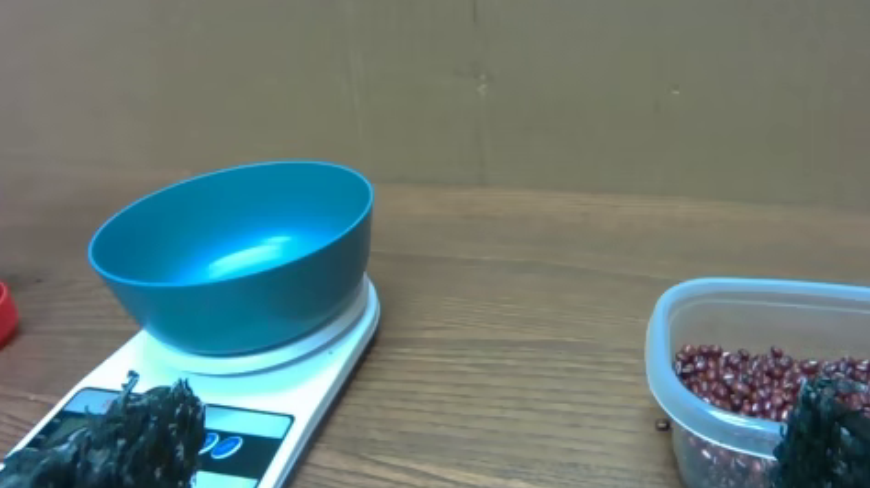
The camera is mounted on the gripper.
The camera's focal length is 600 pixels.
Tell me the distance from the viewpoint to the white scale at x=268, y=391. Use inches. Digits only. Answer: 13.4
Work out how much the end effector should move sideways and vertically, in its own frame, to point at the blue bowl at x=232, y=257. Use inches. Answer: 7.8 left / 5.8 down
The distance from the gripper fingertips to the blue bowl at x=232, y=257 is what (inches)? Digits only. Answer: 15.6
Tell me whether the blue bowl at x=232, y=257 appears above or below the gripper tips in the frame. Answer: above
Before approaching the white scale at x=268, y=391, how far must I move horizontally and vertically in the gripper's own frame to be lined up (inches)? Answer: 5.2 left / 6.6 down
